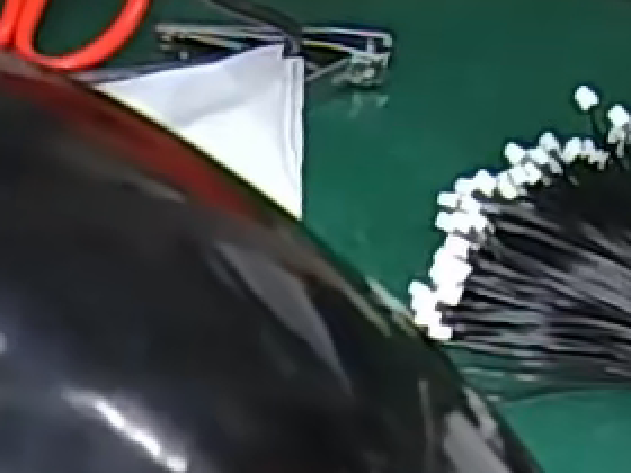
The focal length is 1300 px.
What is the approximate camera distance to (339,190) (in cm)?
39.0

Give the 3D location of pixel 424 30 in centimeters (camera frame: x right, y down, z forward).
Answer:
(3.6, -6.9, 43.2)

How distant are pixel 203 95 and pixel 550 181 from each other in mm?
110

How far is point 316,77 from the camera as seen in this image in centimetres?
40.4

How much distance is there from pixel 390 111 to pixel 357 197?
3.8 centimetres

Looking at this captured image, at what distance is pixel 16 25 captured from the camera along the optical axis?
42.0cm

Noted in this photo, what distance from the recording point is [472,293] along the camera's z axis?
355 mm

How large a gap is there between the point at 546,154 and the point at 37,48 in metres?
0.17

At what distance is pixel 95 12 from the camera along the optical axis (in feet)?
1.40

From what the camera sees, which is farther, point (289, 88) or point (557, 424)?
point (289, 88)

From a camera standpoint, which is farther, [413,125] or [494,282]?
[413,125]

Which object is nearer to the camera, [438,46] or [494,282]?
[494,282]

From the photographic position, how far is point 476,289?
0.35 meters

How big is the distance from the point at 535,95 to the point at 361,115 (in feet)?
0.18

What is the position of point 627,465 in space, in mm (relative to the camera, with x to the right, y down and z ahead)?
(81, 60, 337)

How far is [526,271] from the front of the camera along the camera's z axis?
35.5 cm

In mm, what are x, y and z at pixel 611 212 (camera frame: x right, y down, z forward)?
(83, -7, 361)

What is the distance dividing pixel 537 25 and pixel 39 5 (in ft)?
0.54

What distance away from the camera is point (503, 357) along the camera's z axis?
349 mm

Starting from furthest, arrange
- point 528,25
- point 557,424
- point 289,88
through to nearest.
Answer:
point 528,25 > point 289,88 > point 557,424

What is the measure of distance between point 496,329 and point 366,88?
101 millimetres

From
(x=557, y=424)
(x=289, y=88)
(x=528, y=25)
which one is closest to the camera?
(x=557, y=424)

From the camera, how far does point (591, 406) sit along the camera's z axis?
1.129 feet
